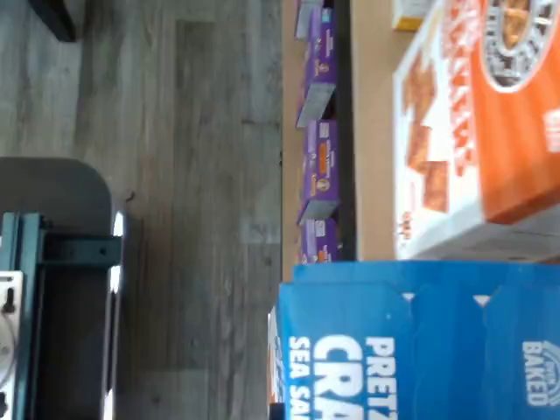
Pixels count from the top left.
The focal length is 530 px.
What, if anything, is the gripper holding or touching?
The gripper's fingers can't be clearly seen, but a blue box with white lettering is right in front of the camera and may be in its grip.

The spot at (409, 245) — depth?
32.4 centimeters

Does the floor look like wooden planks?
Yes, the floor has a grey-brown wood-plank look.

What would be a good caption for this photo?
Snack boxes and small purple boxes seen from above a wood-look floor.

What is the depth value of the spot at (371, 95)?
37.9 centimeters

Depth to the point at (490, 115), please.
21.7 centimeters

